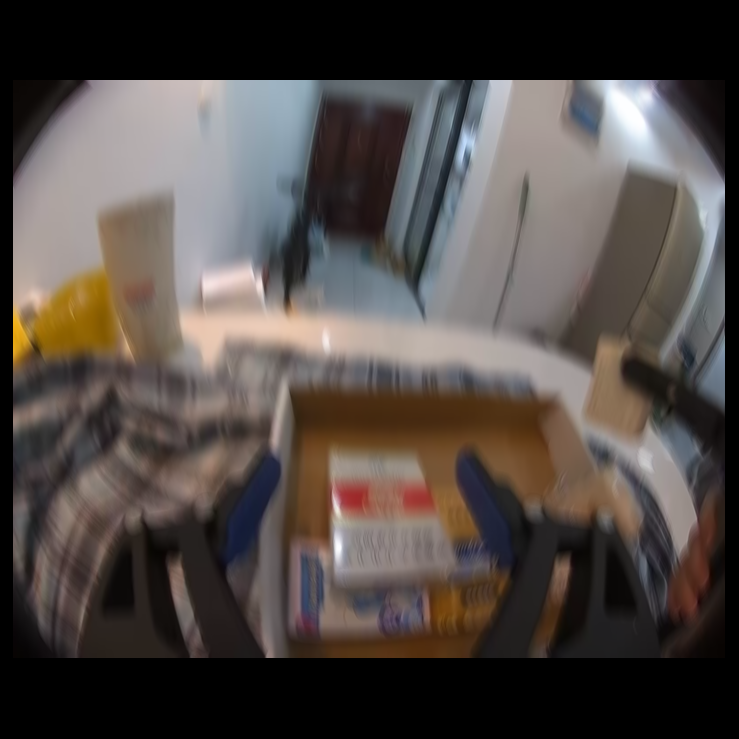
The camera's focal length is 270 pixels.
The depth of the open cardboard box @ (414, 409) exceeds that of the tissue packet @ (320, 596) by 9.6 cm.
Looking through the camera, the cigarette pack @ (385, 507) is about 12.4 cm away.
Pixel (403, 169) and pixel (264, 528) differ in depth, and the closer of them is pixel (264, 528).
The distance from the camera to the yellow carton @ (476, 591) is 10.9 cm.
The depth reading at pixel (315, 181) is 290.5 cm.
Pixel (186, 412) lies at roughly 17.1 cm from the camera.
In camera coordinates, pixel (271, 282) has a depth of 187.5 cm.
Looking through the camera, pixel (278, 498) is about 13.1 cm away.
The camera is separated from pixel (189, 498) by 13.7 cm.
